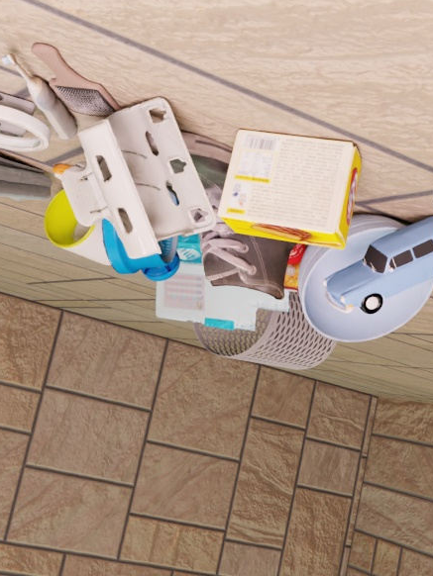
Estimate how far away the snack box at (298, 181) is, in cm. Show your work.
Edges: (226, 175), (355, 197)
Physical size across the view ≈ 11.4 cm
Size in the image = √((355 − 226)² + (197 − 175)²) = 131 px
Focal length ≈ 910 px
Distance from the camera = focal length × physical size ÷ size in the image = 910 × 11.4 ÷ 131 = 79.2 cm
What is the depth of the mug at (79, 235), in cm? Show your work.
Edges: (45, 210), (110, 263)
Physical size across the view ≈ 11.1 cm
Size in the image = √((110 − 45)² + (263 − 210)²) = 84 px
Distance from the camera = focal length × physical size ÷ size in the image = 910 × 11.1 ÷ 84 = 120.2 cm
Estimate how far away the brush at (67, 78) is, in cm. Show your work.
Edges: (32, 45), (114, 112)
Physical size across the view ≈ 9.0 cm
Size in the image = √((114 − 32)² + (112 − 45)²) = 106 px
Distance from the camera = focal length × physical size ÷ size in the image = 910 × 9.0 ÷ 106 = 77.3 cm
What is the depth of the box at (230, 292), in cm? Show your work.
Edges: (155, 293), (287, 293)
Physical size across the view ≈ 18.7 cm
Size in the image = 287 − 155 = 132 px
Distance from the camera = focal length × physical size ÷ size in the image = 910 × 18.7 ÷ 132 = 128.9 cm
